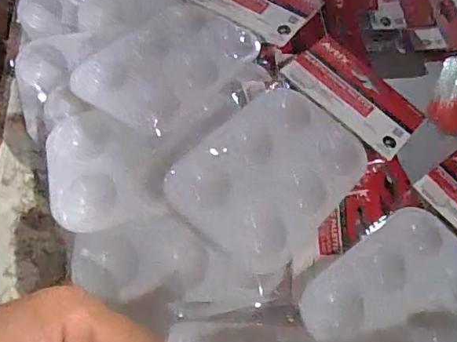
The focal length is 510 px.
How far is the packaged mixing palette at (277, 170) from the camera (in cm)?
33.5
